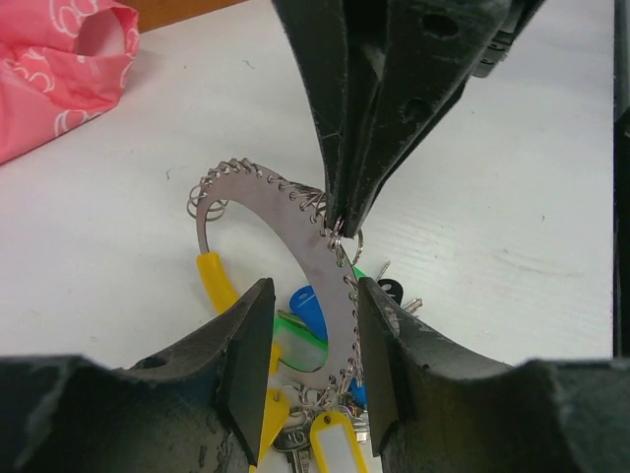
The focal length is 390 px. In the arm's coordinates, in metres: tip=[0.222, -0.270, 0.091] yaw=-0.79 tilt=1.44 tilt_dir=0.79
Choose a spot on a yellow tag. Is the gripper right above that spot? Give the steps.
Yellow tag: at (338, 453)
Spot straight below the gripper: (321, 319)
Error right in the image ~ 0.004 m
Error up in the image ~ -0.054 m
Image right, in the arm's axes = (cos(yaw), sin(yaw)) = (cos(-0.79), sin(-0.79)) = (0.704, -0.710)
Image up, in the arm's axes = (-sin(yaw), cos(yaw)) = (0.710, 0.704)
Move = error right * image right + error up * image up = 0.004 * (0.704, -0.710) + (-0.054) * (0.710, 0.704) = (-0.036, -0.041) m
New position = tip + move = (0.222, -0.270) + (-0.036, -0.041) = (0.186, -0.311) m
Length of the move = sqrt((-0.036)**2 + (-0.041)**2) = 0.055 m
Lined up (within 0.02 m)? 0.055 >= 0.02, so no
